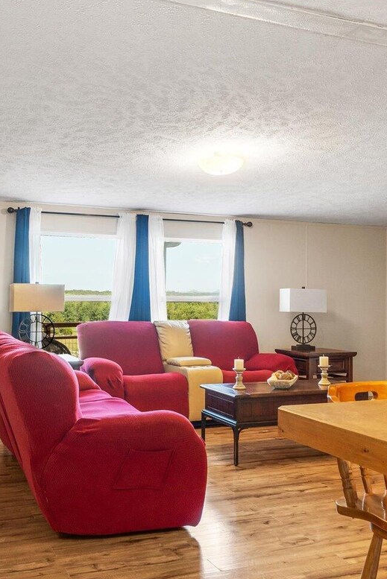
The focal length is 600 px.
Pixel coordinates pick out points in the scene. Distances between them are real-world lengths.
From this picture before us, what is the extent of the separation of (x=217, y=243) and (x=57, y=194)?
2297 millimetres

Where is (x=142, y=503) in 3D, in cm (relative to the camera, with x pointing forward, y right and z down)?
(323, -27, 114)

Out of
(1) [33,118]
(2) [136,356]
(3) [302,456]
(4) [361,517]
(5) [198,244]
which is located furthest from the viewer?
(5) [198,244]

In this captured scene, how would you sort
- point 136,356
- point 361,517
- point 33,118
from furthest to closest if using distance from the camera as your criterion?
point 136,356 > point 33,118 > point 361,517

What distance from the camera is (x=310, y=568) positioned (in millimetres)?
2892

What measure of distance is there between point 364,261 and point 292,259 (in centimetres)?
116

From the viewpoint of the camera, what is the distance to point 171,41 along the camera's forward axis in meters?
2.84

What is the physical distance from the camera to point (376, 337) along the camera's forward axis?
8553 millimetres

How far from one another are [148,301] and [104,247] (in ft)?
2.95

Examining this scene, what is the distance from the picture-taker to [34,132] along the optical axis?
14.0 ft

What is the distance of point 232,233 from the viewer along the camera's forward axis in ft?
25.0

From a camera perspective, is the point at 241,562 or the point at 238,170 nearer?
the point at 241,562

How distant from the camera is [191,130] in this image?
4184mm

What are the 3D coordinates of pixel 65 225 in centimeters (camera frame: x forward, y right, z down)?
(696, -150, -75)

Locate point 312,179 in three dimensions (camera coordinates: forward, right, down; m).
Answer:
(5.79, 1.15, -1.06)

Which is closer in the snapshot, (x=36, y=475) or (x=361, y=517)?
(x=361, y=517)

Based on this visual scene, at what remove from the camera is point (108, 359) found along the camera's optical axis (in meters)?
6.29

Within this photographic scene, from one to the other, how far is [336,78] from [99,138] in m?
1.88

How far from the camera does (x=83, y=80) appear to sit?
10.9 feet

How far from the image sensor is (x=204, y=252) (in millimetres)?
7800

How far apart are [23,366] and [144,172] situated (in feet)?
9.42

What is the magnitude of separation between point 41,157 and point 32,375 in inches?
99.5

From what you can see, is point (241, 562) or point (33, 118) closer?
point (241, 562)
